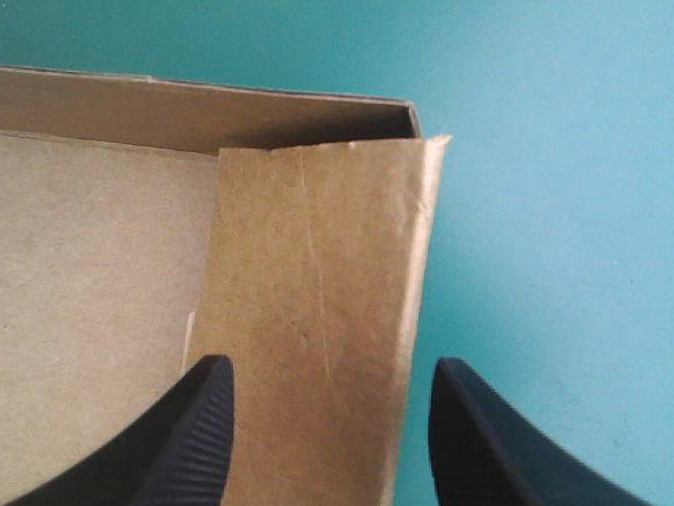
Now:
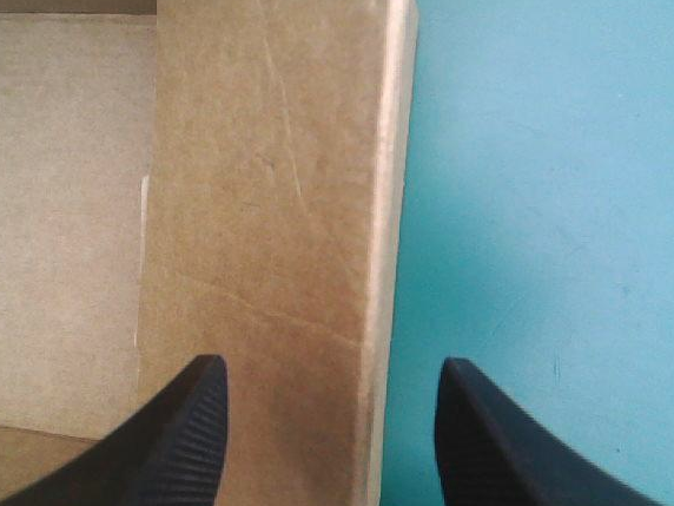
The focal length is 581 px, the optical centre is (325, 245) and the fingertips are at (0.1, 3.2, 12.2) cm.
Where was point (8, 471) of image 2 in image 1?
out of view
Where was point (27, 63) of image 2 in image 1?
[75, 182]
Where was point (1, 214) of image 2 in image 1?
[35, 318]
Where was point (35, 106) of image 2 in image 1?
[78, 222]
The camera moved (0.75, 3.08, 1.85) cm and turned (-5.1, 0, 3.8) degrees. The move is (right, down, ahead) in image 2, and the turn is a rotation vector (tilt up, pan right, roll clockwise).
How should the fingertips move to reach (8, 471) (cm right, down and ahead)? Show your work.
Same point in image 1: out of view, so can't triangulate
Depth ~ 22.5 cm
Right of the camera ~ -12.1 cm
Down from the camera ~ 8.7 cm
Offset = (right, down, depth) - fingertips = (-12.1, 8.7, 22.5) - (0.1, 3.2, 12.2) = (-12.2, 5.5, 10.3) cm
Is that point where the fingertips would close? no
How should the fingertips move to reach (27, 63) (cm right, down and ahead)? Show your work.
Same point in image 1: (75, 182)
Lens distortion: small
Without the rotation = (75, 182) rotated by (5.1, 0, -3.8) degrees = (66, 146)
Shift in y = 146 - 63 = 83 px
Pixels from centre = 146 - 245 = -99 px
Depth = (focal length * move down - pixels from centre * move ahead) / shift = (581 * 3.08 - (-99) * 1.85) / 83 = (1789.48 - (-183.15)) / 83 = 1972.63 / 83 = 23.8 cm
Right of the camera ~ -12.1 cm
Down from the camera ~ -7.3 cm
Offset = (right, down, depth) - fingertips = (-12.1, -7.3, 23.8) - (0.1, 3.2, 12.2) = (-12.2, -10.5, 11.6) cm
Is that point where the fingertips would close? no
